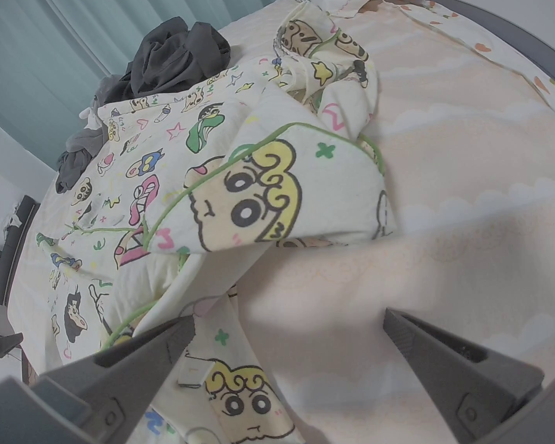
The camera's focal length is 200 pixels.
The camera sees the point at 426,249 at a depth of 0.088 meters.
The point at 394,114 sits 0.129 meters from the camera.
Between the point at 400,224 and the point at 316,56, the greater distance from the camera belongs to the point at 316,56.
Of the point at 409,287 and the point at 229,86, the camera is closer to the point at 409,287.
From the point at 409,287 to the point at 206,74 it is 0.376 meters.
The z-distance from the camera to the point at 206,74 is 0.271 meters.
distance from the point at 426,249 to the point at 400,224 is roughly 0.019 meters
